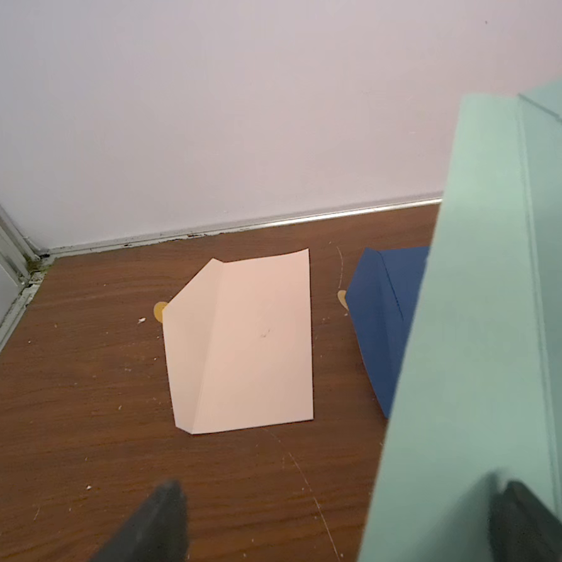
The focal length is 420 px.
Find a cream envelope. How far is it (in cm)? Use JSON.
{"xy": [236, 319], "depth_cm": 47.7}
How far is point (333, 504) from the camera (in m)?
0.327
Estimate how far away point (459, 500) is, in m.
0.089
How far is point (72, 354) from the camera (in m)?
0.474
